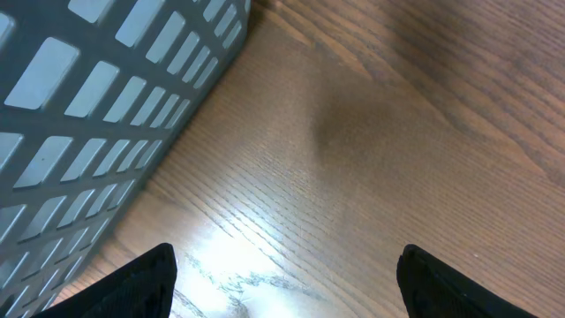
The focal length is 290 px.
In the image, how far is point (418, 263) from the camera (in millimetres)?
81

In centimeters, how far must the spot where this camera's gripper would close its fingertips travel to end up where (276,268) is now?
17.1

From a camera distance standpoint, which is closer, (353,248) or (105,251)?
(353,248)

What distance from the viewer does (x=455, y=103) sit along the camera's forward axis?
0.242m

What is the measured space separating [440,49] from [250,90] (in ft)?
0.554

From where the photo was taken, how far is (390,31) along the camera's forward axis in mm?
248

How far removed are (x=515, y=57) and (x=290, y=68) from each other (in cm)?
18.9

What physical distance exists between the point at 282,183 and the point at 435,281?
0.612 ft

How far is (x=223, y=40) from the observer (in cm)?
20.2

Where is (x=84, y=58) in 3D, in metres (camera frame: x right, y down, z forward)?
(-0.073, -0.037, 0.104)

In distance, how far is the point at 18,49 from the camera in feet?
0.269

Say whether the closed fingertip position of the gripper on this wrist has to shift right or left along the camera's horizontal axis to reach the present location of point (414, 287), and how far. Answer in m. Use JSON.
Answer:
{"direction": "right", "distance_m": 0.040}

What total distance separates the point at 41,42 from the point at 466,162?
0.911ft

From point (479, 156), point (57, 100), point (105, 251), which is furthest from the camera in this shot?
point (105, 251)

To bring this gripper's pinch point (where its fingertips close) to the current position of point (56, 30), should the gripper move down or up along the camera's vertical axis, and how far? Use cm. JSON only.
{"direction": "up", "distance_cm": 7.4}

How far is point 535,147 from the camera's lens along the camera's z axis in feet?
0.771

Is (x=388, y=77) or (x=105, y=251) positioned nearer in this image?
(x=388, y=77)

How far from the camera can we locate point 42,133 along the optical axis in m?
0.108

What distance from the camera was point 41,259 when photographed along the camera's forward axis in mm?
166

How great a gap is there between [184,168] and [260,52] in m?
0.126

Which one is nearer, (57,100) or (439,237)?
(57,100)

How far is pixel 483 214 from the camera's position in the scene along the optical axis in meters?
0.238

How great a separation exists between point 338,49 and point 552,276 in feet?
0.845

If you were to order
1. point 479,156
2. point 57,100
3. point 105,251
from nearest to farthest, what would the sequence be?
point 57,100
point 479,156
point 105,251

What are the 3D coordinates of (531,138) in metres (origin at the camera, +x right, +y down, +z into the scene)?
(0.205, -0.018, 0.236)

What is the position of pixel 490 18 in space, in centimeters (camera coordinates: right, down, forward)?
(17.6, -12.0, 24.1)

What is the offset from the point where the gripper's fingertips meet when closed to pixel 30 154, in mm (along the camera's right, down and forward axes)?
(-97, -36, 14)
